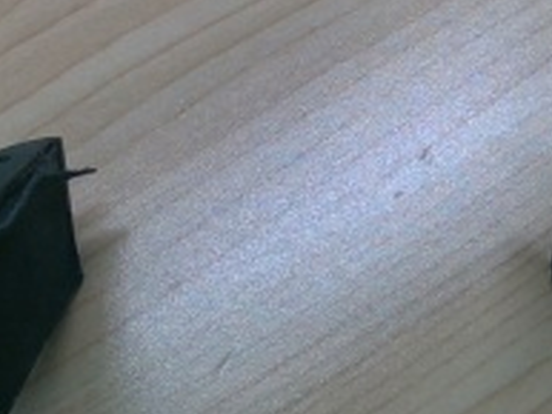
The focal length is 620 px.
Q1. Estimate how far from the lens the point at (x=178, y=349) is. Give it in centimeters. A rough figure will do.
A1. about 10cm

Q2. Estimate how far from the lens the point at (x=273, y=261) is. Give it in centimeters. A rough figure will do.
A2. about 10cm

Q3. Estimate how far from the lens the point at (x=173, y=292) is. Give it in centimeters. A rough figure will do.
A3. about 10cm

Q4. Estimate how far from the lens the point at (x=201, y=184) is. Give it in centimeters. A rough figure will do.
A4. about 11cm

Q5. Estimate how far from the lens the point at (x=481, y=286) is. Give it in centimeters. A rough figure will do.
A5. about 10cm

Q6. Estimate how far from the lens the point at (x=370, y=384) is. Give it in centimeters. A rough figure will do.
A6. about 10cm

